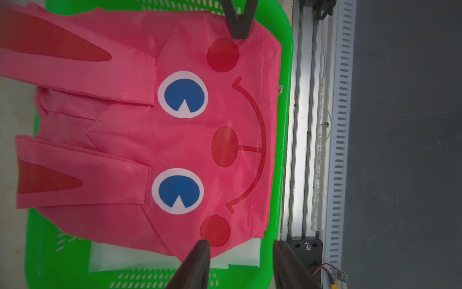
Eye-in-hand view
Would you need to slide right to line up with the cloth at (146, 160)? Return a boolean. False
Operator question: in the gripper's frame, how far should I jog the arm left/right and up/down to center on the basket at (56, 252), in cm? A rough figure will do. Left by 20 cm, down by 8 cm
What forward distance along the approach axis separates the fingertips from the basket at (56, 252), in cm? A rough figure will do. 5 cm
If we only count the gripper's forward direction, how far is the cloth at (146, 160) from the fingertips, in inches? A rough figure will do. 3 in
